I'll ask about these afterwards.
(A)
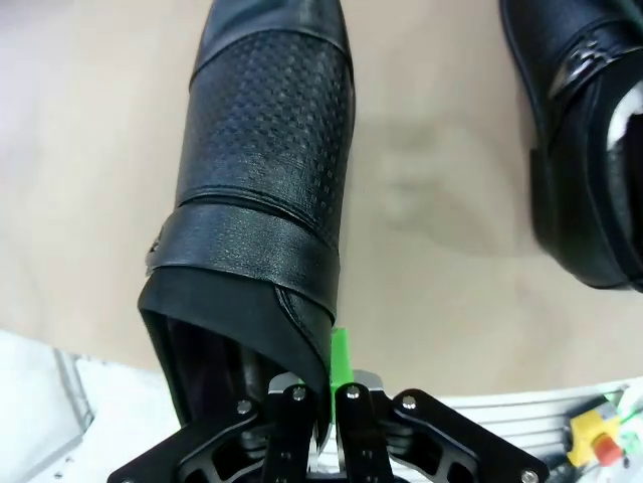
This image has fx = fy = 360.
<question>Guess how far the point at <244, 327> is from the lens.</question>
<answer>About 99 mm.</answer>
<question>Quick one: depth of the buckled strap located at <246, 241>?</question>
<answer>Its depth is about 106 mm.</answer>
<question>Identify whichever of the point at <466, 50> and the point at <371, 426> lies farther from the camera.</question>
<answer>It would be the point at <466, 50>.</answer>
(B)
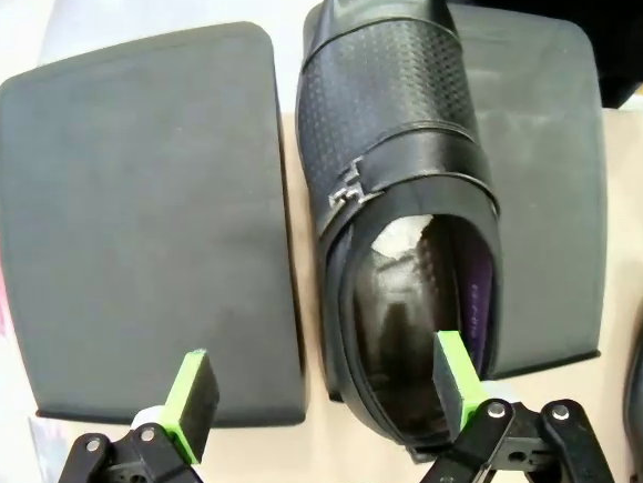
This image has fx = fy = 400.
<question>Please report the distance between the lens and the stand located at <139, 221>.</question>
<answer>The depth is 224 mm.</answer>
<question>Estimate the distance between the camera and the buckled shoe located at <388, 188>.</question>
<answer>It's about 145 mm away.</answer>
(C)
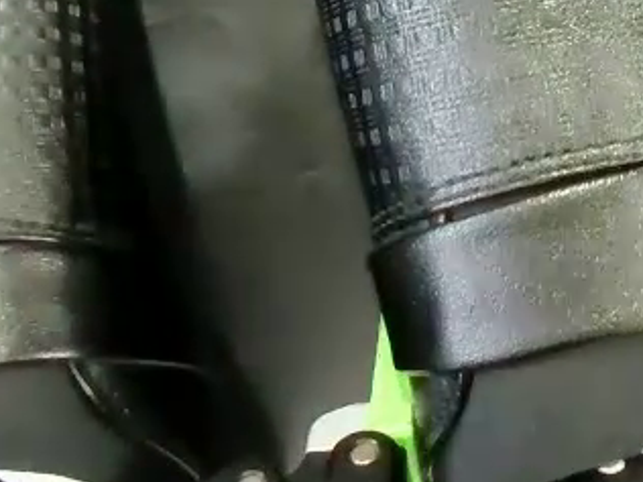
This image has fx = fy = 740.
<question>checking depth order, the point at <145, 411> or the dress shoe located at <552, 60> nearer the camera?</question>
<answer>The dress shoe located at <552, 60> is closer to the camera.</answer>
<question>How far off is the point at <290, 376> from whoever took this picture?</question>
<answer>It's roughly 223 mm from the lens.</answer>
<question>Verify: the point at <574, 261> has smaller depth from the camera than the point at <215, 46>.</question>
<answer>yes</answer>
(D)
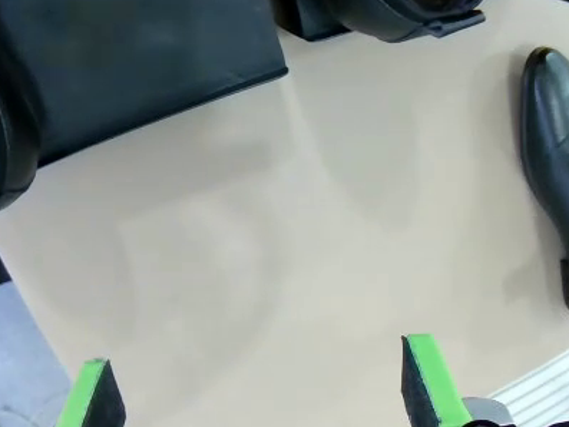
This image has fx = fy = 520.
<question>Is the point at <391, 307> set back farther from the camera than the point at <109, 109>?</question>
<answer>yes</answer>
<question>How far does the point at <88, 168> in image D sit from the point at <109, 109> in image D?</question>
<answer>Best guess: 83 mm.</answer>
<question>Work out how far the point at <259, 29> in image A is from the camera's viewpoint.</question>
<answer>Depth: 126 mm.</answer>
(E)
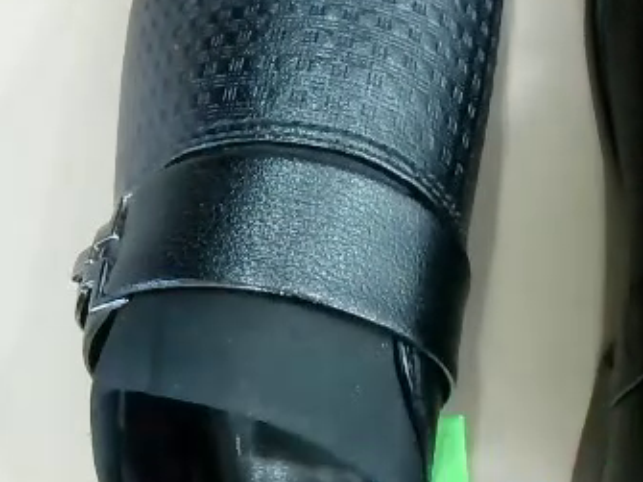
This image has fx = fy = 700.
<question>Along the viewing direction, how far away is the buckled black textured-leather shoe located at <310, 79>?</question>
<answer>Close to 114 mm.</answer>
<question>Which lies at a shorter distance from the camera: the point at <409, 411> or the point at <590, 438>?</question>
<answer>That would be the point at <409, 411>.</answer>
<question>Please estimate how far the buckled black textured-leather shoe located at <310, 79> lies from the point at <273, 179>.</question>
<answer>Straight line: 19 mm.</answer>
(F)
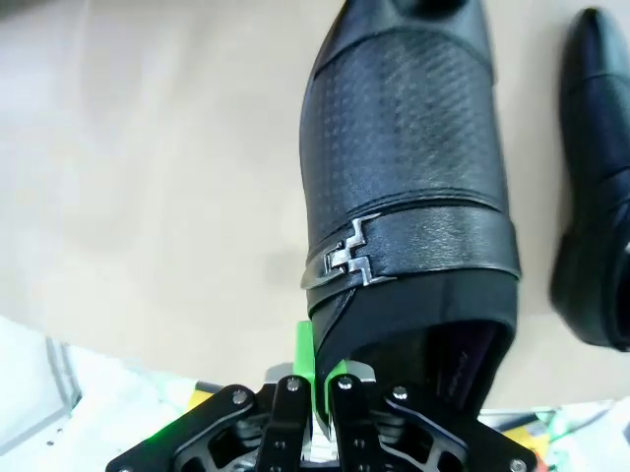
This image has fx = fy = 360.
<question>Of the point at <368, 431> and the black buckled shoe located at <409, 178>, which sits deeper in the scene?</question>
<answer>The black buckled shoe located at <409, 178> is more distant.</answer>
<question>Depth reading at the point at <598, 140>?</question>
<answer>It's roughly 191 mm from the lens.</answer>
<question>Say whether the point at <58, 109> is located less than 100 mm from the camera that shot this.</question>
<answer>no</answer>
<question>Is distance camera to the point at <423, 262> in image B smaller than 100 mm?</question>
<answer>no</answer>
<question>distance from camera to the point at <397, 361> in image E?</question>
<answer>Depth: 105 mm.</answer>
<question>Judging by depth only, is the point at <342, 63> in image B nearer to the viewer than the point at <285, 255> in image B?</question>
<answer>yes</answer>
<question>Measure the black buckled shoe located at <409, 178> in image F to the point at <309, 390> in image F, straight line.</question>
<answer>Roughly 71 mm.</answer>
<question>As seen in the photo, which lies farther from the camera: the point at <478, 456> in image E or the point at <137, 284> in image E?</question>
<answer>It would be the point at <478, 456> in image E.</answer>
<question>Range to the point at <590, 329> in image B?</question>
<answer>Depth: 250 mm.</answer>
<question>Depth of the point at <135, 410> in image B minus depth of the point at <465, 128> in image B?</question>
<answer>About 78 mm further away.</answer>
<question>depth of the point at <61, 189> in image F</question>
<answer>Depth: 277 mm.</answer>
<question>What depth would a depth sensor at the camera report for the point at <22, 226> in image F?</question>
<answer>I'd estimate 292 mm.</answer>
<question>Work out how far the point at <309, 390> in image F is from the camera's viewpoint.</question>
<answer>Somewhere near 99 mm.</answer>
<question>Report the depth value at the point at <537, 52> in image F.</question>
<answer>The camera is 217 mm from the point at <537, 52> in image F.</answer>
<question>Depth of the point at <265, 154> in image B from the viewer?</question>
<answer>Its depth is about 222 mm.</answer>
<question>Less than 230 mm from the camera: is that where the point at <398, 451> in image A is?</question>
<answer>yes</answer>
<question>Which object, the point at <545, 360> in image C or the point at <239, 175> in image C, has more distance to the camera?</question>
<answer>The point at <239, 175> in image C, I'd say.</answer>
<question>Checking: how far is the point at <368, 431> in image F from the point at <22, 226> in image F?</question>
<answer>396 mm or so.</answer>
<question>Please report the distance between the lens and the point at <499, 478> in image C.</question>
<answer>Depth: 93 mm.</answer>
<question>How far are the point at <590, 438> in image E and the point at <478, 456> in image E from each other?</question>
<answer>The distance is about 35 mm.</answer>
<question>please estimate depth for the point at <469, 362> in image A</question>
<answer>Its depth is about 246 mm.</answer>
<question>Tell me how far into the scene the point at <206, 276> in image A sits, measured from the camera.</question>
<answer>It's roughly 102 mm from the lens.</answer>
